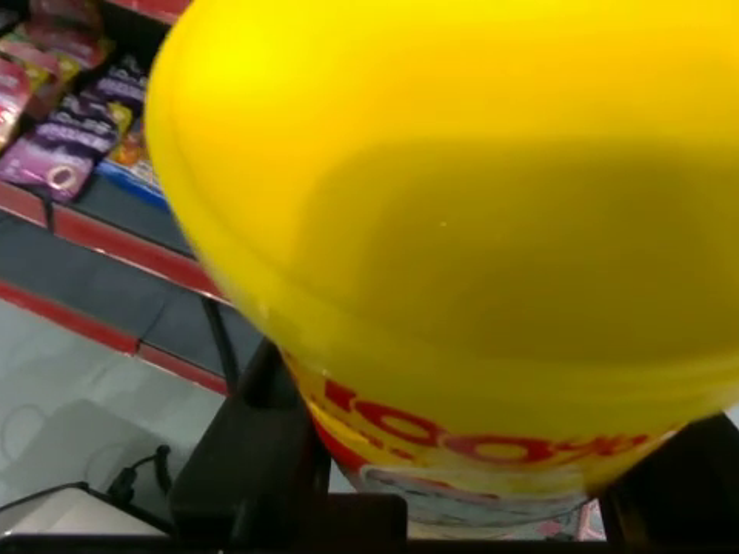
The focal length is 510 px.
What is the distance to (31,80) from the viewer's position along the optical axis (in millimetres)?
702

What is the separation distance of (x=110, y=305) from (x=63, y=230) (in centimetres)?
37.2

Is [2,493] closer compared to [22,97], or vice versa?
[22,97]

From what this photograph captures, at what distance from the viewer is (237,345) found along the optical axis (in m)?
0.993

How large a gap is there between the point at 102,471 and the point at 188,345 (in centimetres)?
27.8

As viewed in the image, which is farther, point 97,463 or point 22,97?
point 97,463

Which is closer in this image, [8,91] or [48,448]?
[8,91]

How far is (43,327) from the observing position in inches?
42.31

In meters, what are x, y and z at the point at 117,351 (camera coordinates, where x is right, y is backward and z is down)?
(-0.502, -1.063, 0.151)

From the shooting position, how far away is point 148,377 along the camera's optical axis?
104.5cm

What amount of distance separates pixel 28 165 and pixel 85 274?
41.5cm

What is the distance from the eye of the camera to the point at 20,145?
684mm

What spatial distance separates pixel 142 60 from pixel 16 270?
0.536m

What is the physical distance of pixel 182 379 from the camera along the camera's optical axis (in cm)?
104.5

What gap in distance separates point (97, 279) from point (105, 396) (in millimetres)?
229

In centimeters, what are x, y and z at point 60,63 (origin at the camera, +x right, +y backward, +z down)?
(-42.3, -73.6, -29.4)

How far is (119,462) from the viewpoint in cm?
99.1

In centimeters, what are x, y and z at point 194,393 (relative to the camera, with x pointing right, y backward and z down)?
(-34.3, -103.6, 23.1)

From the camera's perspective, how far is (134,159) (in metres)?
0.660

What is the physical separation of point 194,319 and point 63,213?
1.276 ft

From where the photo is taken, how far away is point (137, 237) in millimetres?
645
